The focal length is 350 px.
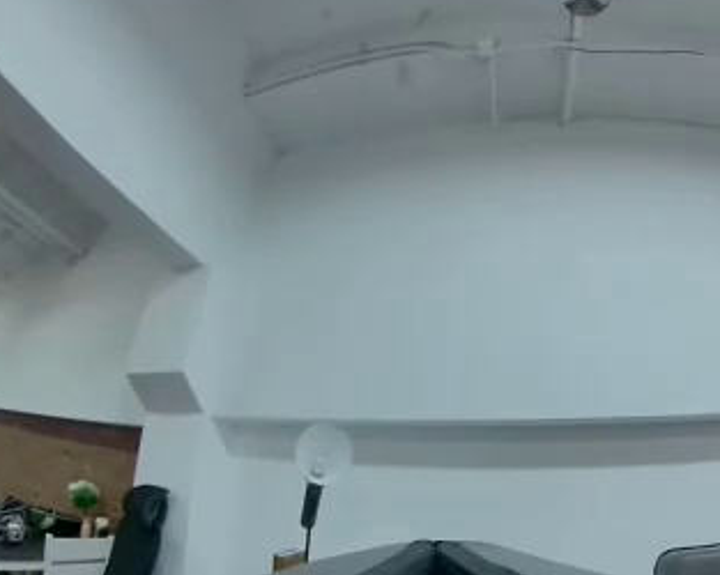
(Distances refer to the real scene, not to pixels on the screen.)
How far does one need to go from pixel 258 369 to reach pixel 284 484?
0.49 metres

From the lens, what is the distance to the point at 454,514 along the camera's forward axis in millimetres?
990

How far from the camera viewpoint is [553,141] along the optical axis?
157.6 centimetres

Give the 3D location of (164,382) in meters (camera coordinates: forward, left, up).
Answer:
(1.398, 0.843, -0.367)

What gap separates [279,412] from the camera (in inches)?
50.42

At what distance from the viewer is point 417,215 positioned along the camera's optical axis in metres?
1.57

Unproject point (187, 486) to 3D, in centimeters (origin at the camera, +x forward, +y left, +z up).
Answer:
(122.9, 73.6, -75.8)

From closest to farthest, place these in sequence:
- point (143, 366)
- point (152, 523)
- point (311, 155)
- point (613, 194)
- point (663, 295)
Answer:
point (663, 295)
point (152, 523)
point (613, 194)
point (143, 366)
point (311, 155)

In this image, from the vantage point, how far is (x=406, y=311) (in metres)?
1.32

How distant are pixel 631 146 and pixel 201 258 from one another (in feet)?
7.01

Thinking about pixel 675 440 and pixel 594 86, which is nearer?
pixel 675 440

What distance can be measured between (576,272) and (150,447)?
194.8 cm

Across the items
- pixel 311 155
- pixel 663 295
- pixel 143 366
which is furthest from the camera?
pixel 311 155

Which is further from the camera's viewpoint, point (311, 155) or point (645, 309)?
point (311, 155)

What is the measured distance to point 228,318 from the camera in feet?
5.31

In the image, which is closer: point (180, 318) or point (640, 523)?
point (640, 523)

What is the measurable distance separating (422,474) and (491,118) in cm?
179.7

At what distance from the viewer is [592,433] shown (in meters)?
0.96

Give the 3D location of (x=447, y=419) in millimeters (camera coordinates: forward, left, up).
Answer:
(1042, -277, -426)

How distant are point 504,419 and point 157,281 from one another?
1723 mm

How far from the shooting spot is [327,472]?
2.653ft

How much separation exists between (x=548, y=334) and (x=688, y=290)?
1.974 feet

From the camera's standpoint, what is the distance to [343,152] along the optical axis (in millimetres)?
2035
